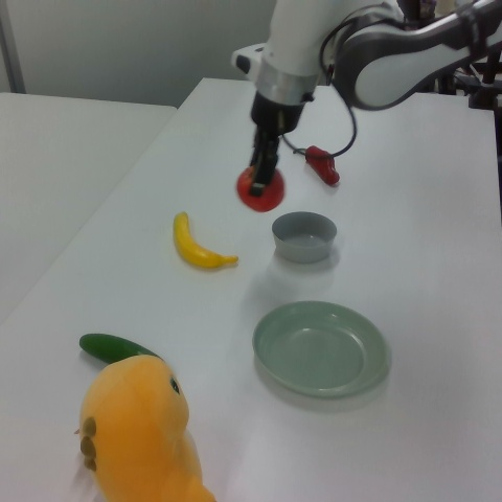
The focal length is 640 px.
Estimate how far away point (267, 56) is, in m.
0.878
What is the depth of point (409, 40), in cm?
75.1
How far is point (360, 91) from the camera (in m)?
0.780
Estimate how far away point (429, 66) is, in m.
0.762
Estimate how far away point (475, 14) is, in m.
0.730
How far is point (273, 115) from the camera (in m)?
0.923
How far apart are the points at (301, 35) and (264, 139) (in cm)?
17.5
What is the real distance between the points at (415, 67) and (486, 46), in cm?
8.4
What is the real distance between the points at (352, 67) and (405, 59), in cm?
6.0
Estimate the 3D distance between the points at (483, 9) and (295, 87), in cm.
24.3
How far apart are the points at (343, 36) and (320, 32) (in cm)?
2.9
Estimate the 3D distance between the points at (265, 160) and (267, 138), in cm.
3.5
